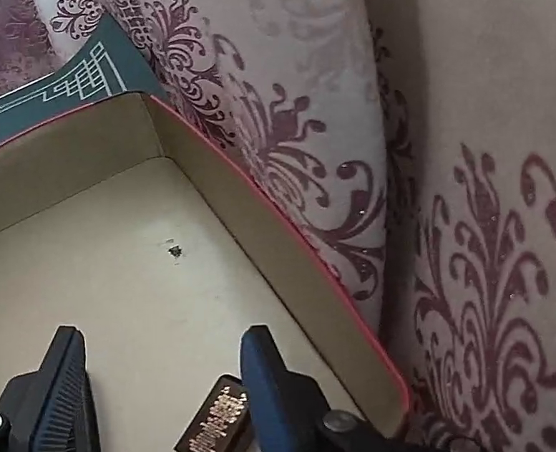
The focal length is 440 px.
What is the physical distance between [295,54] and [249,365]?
76mm

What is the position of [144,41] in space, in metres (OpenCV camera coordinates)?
(-0.118, -0.175, 0.376)

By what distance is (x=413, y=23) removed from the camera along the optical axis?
8.1 cm

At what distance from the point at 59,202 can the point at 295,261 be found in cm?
18.5

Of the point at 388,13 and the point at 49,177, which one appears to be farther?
the point at 49,177

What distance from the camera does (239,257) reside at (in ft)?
0.742

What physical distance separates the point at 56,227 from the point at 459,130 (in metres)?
0.247

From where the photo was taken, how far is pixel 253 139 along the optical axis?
0.444 feet

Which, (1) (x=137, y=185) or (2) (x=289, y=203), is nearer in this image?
(2) (x=289, y=203)

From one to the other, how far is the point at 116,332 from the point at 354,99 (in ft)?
0.533

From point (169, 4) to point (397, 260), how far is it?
168 mm

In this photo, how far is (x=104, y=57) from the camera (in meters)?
0.399

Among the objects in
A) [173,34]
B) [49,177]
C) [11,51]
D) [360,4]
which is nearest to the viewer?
[360,4]

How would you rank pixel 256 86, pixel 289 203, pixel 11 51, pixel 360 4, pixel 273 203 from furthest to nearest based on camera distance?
1. pixel 11 51
2. pixel 273 203
3. pixel 289 203
4. pixel 256 86
5. pixel 360 4

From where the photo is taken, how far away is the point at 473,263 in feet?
0.274

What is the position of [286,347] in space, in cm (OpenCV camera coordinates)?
(0.5, 5.3, 18.9)

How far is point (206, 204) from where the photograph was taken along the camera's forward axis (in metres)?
0.255

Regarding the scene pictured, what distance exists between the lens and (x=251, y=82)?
0.108 metres

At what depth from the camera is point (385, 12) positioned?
0.089 meters

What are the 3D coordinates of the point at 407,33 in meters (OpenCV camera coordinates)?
(0.030, -0.040, 0.086)

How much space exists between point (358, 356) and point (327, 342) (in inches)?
1.17

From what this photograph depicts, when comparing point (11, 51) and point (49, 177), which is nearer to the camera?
point (49, 177)

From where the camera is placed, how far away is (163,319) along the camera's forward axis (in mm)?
203
